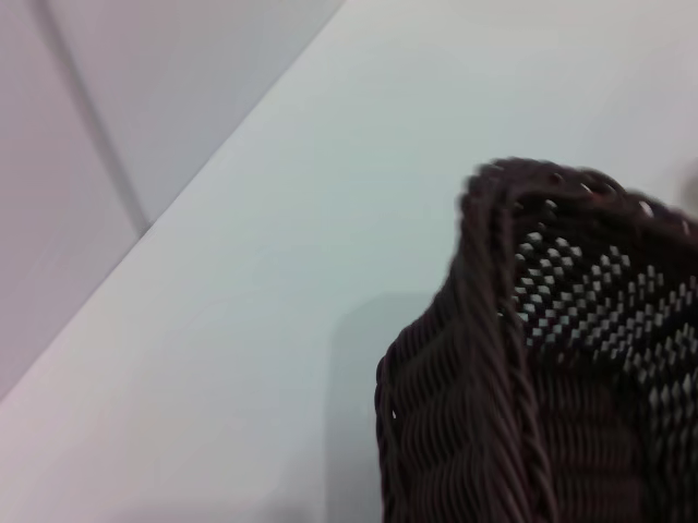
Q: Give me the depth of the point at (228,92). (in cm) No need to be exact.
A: Roughly 43 centimetres.
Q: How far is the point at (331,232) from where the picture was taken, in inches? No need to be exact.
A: Its depth is about 16 inches.
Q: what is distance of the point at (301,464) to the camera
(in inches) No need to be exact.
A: About 13 inches from the camera.
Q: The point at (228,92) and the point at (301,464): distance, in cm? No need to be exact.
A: They're about 24 centimetres apart.
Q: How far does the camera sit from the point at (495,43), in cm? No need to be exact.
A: 51 centimetres, roughly.
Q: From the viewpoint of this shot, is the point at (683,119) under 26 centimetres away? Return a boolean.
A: False
